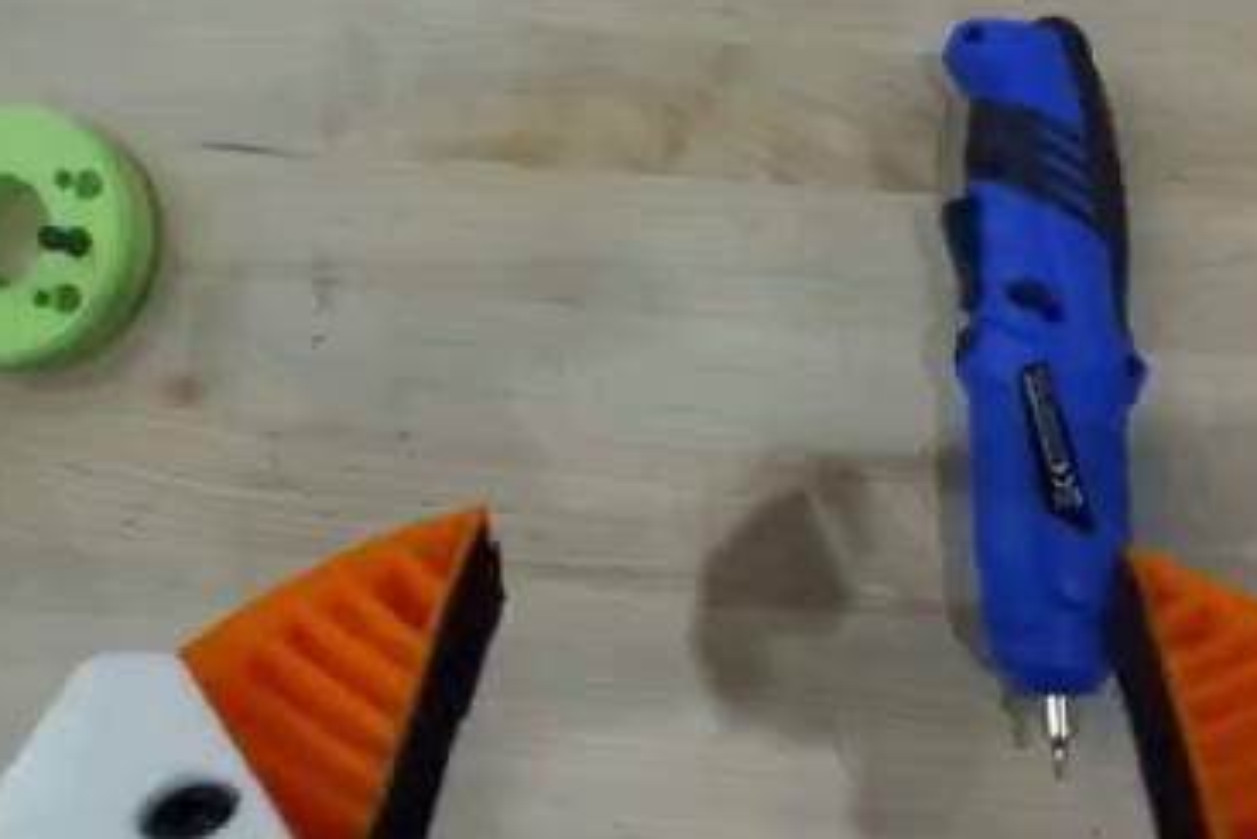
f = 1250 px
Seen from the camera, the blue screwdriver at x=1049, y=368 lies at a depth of 36.2 cm.
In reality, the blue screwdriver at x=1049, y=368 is 5.1 cm wide.
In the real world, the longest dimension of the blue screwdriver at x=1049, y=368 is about 20.1 cm.
